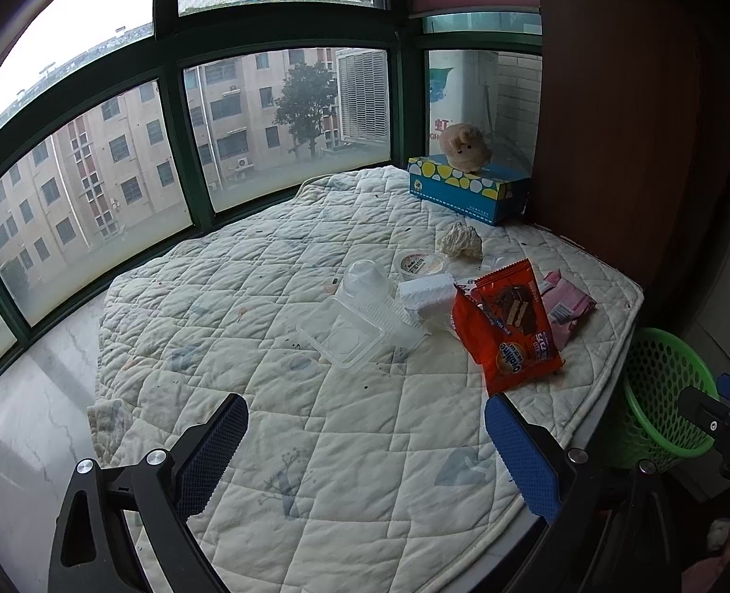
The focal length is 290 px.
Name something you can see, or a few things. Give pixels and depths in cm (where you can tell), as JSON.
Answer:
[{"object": "clear plastic clamshell box", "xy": [350, 330]}, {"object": "blue tissue box", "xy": [469, 189], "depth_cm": 50.3}, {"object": "quilted white mat", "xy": [279, 441], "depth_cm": 23.1}, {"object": "pink wrapper", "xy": [566, 306], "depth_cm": 30.1}, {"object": "plush toy", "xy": [463, 147], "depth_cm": 44.2}, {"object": "crumpled tissue", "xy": [462, 242], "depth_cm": 39.9}]

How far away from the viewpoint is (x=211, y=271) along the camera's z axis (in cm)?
45.9

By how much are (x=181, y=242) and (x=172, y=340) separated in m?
0.345

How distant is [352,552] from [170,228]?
2.327 ft

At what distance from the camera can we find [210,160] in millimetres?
563

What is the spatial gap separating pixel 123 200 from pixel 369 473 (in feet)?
2.306

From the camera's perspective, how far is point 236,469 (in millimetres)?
208

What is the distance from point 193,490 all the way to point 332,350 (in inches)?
9.99

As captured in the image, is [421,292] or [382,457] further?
[421,292]

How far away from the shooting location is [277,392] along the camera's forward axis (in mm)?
273

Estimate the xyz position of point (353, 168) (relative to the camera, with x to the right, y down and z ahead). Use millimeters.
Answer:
(-35, -380, 811)

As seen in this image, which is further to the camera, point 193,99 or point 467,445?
point 193,99

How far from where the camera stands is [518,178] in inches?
19.73

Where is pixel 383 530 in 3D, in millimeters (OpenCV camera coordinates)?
(14, 174, 166)

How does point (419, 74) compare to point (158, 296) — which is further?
point (419, 74)

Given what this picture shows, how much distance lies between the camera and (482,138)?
45.3cm

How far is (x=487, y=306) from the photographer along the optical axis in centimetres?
26.5

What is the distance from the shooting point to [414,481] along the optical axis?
19.7 cm
